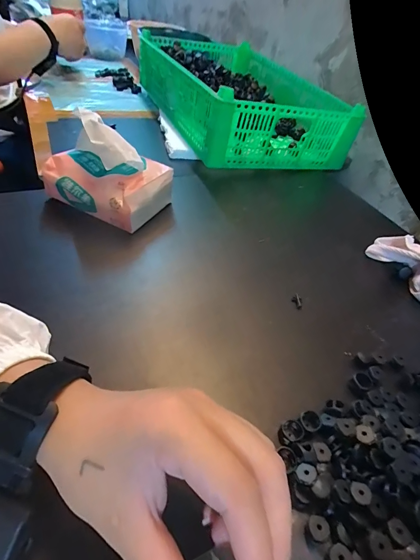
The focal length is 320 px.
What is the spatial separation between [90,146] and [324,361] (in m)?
0.371

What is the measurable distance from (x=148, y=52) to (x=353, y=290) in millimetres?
678

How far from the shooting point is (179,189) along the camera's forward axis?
1.648 feet

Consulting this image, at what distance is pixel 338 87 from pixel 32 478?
792 mm

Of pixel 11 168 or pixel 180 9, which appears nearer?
pixel 11 168

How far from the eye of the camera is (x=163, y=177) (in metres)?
0.406

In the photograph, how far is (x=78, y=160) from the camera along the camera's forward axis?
393 mm

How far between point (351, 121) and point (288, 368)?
1.549 feet

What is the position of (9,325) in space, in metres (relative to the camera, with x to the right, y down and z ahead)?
(-0.138, 0.031, 0.219)

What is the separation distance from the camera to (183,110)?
58.7 centimetres

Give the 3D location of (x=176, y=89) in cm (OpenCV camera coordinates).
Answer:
(-6.2, -35.0, 58.4)

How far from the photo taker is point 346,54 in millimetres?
633

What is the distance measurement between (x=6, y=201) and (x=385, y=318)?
48.5 cm

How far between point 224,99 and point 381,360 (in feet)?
1.261

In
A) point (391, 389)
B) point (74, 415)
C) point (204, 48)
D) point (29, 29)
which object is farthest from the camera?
point (204, 48)

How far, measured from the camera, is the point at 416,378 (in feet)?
0.921

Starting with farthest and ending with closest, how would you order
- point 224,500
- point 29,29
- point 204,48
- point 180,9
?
1. point 180,9
2. point 204,48
3. point 29,29
4. point 224,500

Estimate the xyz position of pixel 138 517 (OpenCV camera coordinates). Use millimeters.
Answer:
(-30, 100, 135)

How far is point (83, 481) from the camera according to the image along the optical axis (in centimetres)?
14.5

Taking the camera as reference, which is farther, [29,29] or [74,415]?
[29,29]

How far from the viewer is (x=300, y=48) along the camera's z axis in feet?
2.391

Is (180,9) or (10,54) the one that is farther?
(180,9)

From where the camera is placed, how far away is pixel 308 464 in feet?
0.695
